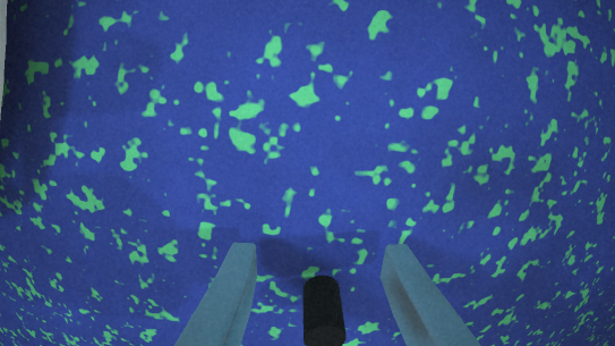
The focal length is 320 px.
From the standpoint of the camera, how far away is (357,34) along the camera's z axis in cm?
10.0

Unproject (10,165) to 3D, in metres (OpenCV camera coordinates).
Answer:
(-0.148, -0.005, 0.111)

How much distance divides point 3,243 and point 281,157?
182mm

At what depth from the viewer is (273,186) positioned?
11.9 cm

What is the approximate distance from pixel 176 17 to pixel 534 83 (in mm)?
139

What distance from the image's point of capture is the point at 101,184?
0.382 ft

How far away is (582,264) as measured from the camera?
14.4cm

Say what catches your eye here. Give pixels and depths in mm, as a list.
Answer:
- cap [323,314]: 112 mm

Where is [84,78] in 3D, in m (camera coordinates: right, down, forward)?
(-0.086, -0.037, 0.100)

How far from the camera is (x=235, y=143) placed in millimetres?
112

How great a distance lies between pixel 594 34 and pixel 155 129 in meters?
0.196

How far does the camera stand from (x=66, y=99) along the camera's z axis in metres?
0.102

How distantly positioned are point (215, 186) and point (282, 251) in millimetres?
38

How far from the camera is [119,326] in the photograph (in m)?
0.149

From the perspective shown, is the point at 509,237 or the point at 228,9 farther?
the point at 509,237

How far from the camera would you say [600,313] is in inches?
6.66
